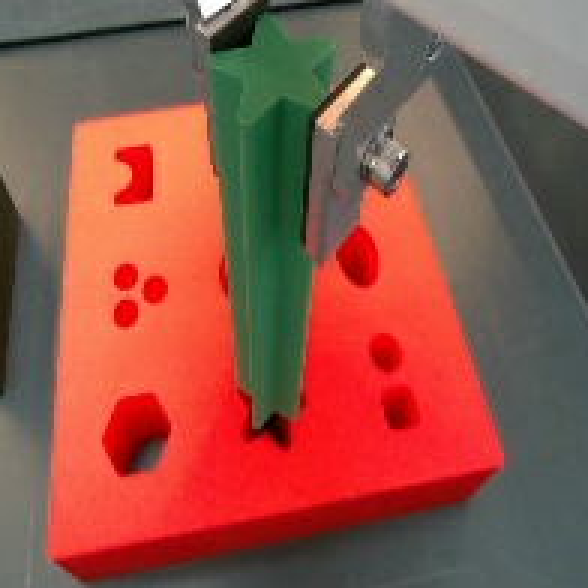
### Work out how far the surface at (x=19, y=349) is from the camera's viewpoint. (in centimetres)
30.3

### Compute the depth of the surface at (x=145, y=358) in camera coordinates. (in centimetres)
25.4

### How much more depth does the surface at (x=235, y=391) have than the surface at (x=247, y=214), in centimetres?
11.6

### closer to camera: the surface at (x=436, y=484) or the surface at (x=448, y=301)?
surface at (x=436, y=484)

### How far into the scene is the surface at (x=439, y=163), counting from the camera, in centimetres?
40.0

